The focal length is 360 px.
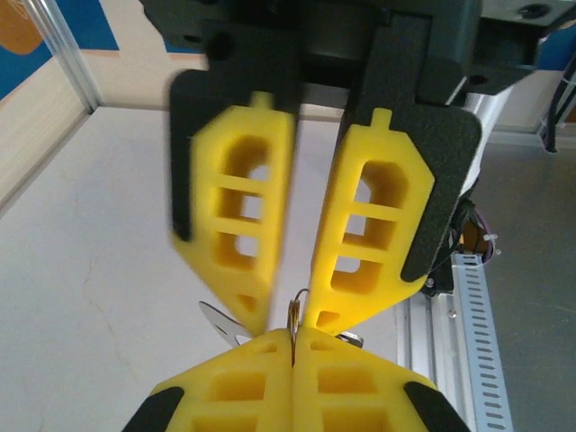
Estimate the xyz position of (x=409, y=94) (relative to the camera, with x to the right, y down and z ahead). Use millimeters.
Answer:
(24, -25, 71)

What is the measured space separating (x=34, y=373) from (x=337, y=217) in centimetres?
55.8

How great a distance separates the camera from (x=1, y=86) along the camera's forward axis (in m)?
0.665

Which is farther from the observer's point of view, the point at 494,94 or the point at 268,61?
the point at 494,94

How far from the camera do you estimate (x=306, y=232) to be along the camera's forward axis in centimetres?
58.9

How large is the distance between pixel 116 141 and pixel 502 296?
784mm

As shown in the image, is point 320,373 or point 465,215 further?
point 465,215

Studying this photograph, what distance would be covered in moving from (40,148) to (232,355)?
884 millimetres

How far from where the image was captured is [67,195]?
67.3 centimetres

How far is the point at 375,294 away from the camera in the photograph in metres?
0.090

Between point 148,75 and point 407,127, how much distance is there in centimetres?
86.1

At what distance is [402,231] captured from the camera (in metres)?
0.081

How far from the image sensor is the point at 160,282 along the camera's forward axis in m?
0.543

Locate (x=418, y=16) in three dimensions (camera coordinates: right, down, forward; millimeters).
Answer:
(25, -39, 68)

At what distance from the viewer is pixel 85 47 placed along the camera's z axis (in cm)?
77.7

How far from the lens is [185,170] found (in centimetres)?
8.3

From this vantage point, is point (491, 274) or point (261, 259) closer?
point (261, 259)

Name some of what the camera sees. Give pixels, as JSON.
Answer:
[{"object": "keyring", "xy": [296, 310]}]
